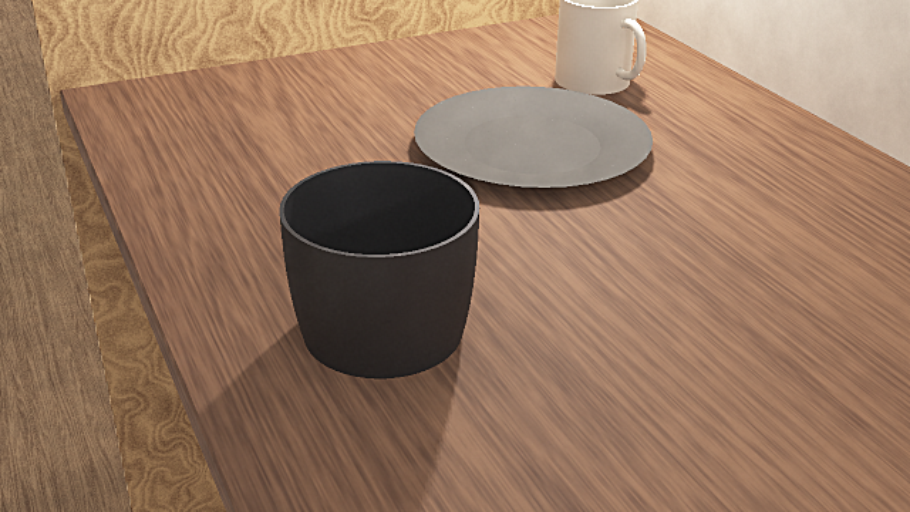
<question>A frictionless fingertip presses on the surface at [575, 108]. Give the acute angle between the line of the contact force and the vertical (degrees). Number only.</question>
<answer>14</answer>
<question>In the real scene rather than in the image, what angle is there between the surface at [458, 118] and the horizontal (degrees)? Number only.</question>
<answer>15</answer>
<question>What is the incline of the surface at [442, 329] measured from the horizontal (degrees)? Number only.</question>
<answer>82</answer>
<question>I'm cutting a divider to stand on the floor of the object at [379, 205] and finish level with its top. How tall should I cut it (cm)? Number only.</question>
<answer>10.1</answer>
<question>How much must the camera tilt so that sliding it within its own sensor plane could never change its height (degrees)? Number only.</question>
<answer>59</answer>
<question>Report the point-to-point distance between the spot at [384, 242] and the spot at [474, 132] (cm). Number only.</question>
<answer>29.5</answer>
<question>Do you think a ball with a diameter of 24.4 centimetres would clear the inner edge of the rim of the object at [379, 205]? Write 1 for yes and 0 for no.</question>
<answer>0</answer>
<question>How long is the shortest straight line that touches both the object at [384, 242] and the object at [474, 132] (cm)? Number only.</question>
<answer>16.4</answer>
